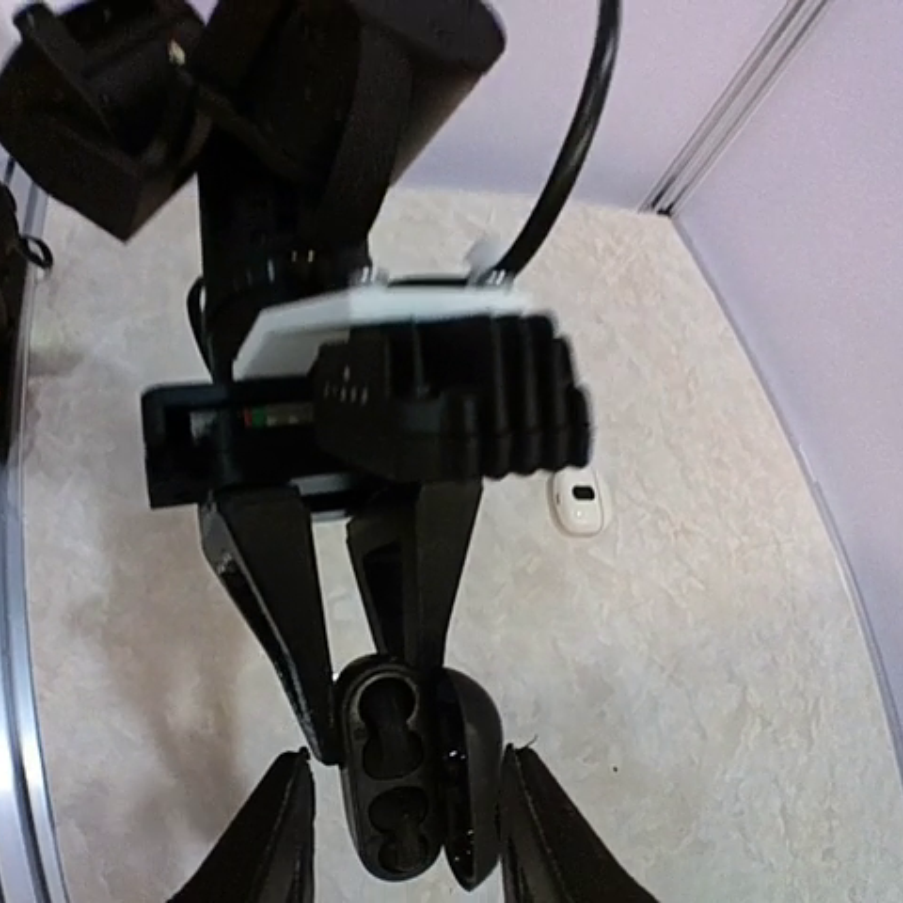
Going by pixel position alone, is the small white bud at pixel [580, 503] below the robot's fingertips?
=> no
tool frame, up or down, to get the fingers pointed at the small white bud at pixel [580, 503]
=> down
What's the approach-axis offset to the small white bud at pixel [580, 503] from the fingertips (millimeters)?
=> 336 millimeters
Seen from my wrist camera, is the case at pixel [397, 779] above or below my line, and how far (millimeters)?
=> 52 millimeters down
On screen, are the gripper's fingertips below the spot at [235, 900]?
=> no
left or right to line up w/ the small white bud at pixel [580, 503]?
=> right
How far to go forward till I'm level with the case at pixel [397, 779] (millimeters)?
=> 38 millimeters
